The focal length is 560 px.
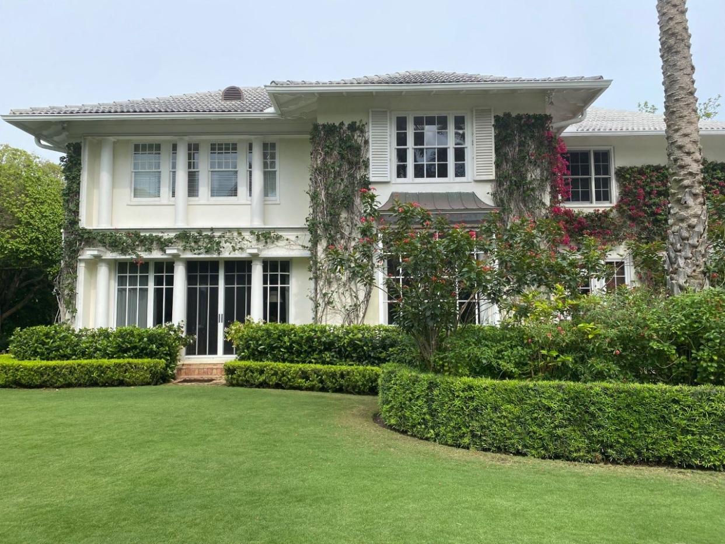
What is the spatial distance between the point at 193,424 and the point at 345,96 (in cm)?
885

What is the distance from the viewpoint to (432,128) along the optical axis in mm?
13781

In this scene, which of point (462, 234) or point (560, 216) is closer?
point (462, 234)

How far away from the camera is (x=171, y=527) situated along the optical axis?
4.18m

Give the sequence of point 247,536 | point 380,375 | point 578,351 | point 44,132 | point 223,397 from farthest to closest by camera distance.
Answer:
point 44,132, point 223,397, point 380,375, point 578,351, point 247,536

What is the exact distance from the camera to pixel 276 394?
10609 mm

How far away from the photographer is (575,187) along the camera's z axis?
1512 centimetres

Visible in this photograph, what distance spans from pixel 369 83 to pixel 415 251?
22.6 feet

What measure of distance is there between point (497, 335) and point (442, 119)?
25.6 feet

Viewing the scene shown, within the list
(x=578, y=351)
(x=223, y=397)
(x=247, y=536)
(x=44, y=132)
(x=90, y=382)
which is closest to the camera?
(x=247, y=536)

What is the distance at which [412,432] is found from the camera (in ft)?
24.0

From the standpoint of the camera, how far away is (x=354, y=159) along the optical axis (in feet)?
44.9

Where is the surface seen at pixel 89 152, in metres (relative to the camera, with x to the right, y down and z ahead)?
(-7.25, -3.17, 14.79)

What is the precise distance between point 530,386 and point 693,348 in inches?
74.8

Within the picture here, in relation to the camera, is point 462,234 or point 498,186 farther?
point 498,186

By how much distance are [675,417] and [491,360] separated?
82.2 inches

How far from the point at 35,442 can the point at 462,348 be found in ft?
17.9

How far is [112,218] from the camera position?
48.6 ft

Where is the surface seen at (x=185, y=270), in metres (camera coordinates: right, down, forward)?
(-4.56, -0.04, 14.38)

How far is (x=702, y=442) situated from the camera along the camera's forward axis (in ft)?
19.2

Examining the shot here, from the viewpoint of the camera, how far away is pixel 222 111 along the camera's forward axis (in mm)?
14156

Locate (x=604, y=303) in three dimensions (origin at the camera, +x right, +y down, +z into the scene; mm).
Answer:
(3241, 426, 7457)

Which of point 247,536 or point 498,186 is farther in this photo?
point 498,186
